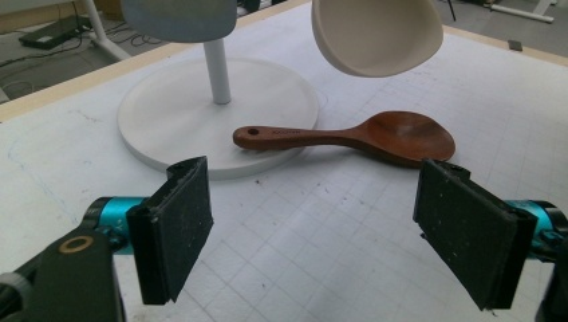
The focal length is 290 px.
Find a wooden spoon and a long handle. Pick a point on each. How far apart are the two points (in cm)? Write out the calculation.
Wooden spoon: at (399, 136), depth ≈ 28.8 cm
Long handle: at (253, 137), depth ≈ 24.6 cm
Difference in the image plane ≈ 14.0 cm
Depth difference = 28.8 - 24.6 = 4.2 cm
Distance = √(difference in the image plane² + depth difference²) = √(14.0² + 4.2²) = 14.6 cm
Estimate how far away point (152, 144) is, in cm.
26.0
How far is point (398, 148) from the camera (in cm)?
27.0
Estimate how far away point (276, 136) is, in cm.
25.1
